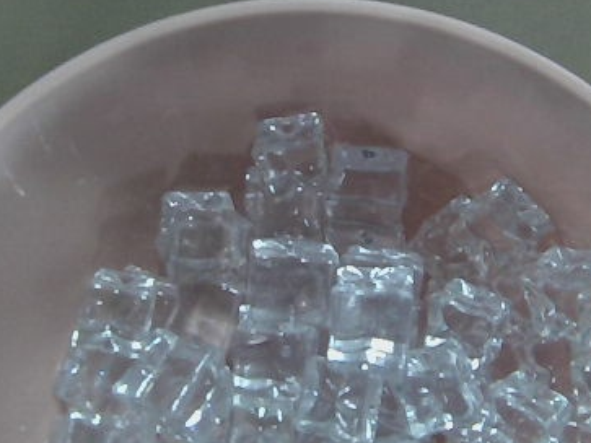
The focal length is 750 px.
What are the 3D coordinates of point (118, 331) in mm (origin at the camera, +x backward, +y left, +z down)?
(-215, 50, 31)

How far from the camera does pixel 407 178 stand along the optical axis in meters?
0.223

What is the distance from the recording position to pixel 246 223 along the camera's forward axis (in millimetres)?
222

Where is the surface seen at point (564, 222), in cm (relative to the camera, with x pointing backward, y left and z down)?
(-20.1, -7.2, 0.0)

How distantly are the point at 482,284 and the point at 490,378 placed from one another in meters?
0.025

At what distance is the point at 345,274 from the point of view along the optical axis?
0.208 metres

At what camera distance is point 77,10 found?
261 mm

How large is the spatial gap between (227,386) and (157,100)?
0.263 ft

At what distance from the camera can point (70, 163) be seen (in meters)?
0.186

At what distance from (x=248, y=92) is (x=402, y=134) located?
4.7 centimetres

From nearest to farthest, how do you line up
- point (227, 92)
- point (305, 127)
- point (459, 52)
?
point (459, 52)
point (227, 92)
point (305, 127)

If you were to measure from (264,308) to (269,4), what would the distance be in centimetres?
8.8

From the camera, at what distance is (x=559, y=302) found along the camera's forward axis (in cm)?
20.1

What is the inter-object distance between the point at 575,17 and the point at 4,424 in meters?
0.224

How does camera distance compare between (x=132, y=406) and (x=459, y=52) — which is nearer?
(x=459, y=52)

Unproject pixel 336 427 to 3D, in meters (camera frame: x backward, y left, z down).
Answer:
(-0.197, -0.010, 0.052)

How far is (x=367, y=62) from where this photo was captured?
0.178 metres

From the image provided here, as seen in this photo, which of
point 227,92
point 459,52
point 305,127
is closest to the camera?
point 459,52

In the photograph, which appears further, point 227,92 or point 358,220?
point 358,220

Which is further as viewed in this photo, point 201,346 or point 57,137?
point 201,346

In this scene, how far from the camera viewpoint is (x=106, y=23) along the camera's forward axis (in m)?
0.261

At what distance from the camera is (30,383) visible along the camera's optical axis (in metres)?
0.217

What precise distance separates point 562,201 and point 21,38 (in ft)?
0.615
